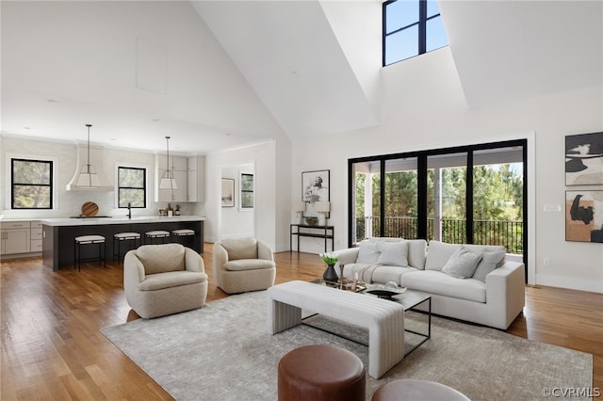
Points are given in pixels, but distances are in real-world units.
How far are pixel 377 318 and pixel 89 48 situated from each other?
5857 mm

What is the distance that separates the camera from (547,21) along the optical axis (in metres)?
4.34

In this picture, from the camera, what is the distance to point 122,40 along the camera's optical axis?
225 inches

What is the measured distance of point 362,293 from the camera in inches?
133

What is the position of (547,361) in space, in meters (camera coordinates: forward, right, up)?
(2.66, 1.92, -1.26)

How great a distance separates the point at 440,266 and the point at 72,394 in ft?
12.6

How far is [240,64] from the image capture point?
23.9 ft

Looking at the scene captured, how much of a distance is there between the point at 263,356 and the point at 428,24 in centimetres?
626

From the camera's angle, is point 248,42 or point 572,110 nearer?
point 572,110

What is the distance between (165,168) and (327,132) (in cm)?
513

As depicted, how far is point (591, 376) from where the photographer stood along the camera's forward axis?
245 centimetres

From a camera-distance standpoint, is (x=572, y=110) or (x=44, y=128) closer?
(x=572, y=110)

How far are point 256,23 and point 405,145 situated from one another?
3.61 meters

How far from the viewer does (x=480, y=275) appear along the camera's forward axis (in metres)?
3.75

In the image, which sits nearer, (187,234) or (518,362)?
(518,362)

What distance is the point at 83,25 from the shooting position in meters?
5.33

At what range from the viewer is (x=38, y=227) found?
7.53 meters

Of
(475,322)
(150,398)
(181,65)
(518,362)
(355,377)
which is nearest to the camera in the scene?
(355,377)

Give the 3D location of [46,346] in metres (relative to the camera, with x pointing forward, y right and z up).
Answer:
(2.93, -2.18, -1.25)

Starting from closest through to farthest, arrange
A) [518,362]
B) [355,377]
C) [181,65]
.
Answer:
1. [355,377]
2. [518,362]
3. [181,65]

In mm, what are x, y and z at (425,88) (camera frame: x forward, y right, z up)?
(6258, 2265, 2041)

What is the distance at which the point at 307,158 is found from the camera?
27.7 ft

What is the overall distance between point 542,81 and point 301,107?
434 centimetres
